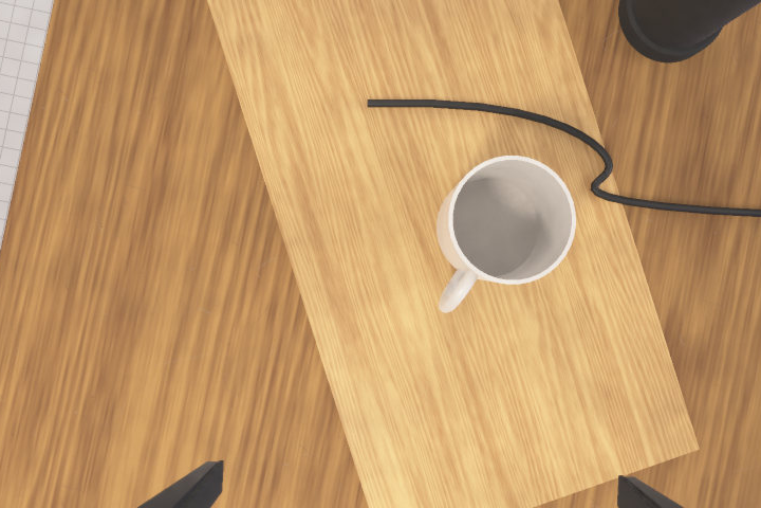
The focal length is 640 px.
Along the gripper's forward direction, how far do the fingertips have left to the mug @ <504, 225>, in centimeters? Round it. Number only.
39
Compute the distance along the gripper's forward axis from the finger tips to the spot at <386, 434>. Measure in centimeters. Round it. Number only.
39
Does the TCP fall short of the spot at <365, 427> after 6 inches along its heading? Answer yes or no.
Yes
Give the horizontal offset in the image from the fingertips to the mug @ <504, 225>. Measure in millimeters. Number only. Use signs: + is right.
87
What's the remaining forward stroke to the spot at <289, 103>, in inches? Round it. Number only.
15
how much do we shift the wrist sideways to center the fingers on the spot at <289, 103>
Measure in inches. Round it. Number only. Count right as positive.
-4
